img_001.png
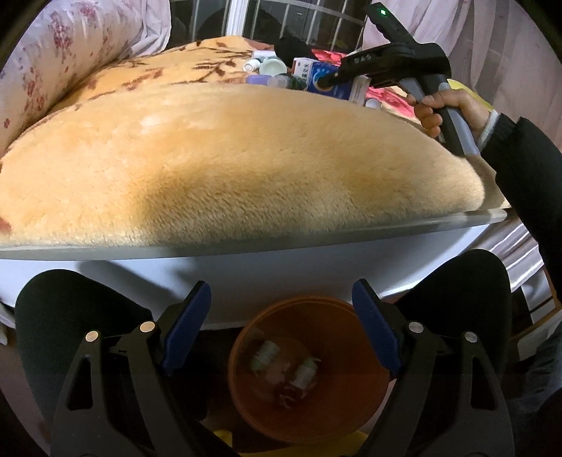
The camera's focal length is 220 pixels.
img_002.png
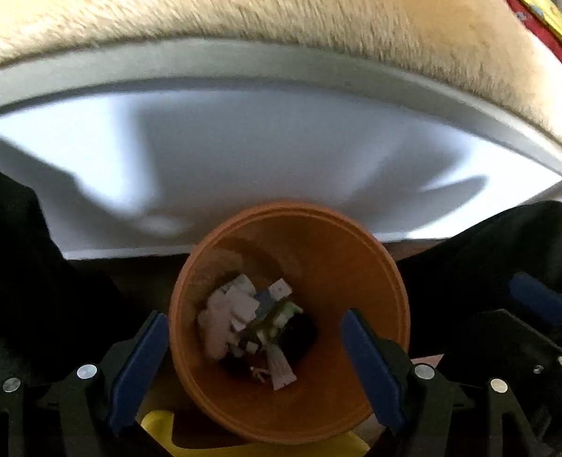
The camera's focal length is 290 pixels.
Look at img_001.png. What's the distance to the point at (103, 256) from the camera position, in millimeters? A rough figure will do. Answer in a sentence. Along the camera's viewing axis, the point at (103, 256) is 122 mm out.
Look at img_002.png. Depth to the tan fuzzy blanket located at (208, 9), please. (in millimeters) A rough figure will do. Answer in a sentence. The distance between the lens and the tan fuzzy blanket located at (208, 9) is 68 mm.
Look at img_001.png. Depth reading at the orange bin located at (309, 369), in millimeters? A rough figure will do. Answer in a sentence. The orange bin located at (309, 369) appears at a camera distance of 424 mm.
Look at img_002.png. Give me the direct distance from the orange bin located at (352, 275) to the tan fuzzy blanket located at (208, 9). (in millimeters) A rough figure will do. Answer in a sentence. A string stretched from the orange bin located at (352, 275) to the tan fuzzy blanket located at (208, 9) would measure 328 mm.
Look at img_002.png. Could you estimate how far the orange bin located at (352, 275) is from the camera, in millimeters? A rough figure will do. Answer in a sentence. The range from the camera to the orange bin located at (352, 275) is 350 mm.
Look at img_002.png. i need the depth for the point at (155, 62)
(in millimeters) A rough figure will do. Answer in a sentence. Seen from the camera, the point at (155, 62) lies at a depth of 88 mm.
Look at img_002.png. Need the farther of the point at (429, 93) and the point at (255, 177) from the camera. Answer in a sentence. Of the point at (429, 93) and the point at (255, 177), the more distant from the viewpoint is the point at (255, 177).
